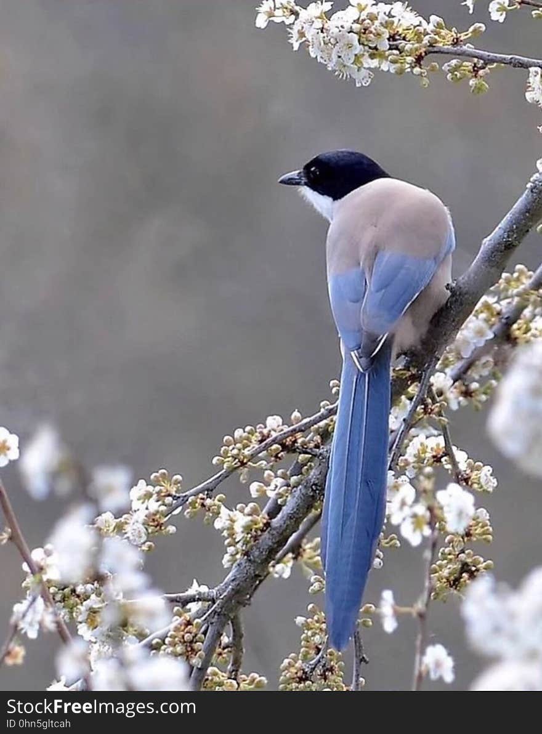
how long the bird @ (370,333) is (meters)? 0.315 m
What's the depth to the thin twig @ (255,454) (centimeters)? 97.9 cm
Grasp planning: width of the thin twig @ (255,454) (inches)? 0.2 in
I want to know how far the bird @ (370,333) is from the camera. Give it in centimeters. 110.0 cm
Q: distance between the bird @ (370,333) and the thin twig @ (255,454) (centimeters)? 15.7 cm
